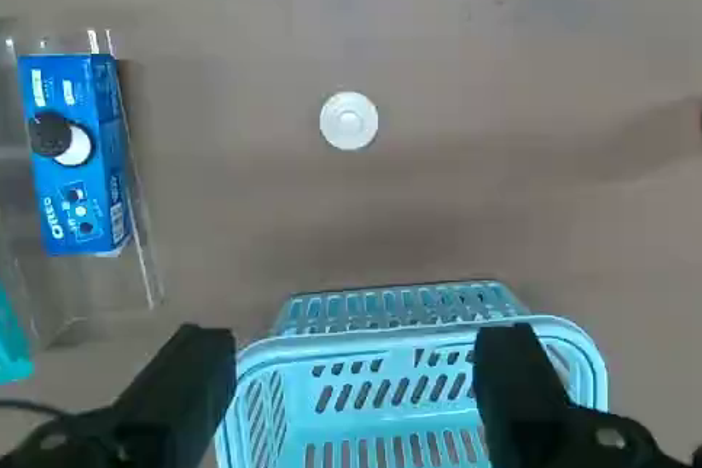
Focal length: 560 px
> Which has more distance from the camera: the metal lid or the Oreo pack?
The metal lid.
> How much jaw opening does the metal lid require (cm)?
6.1 centimeters.
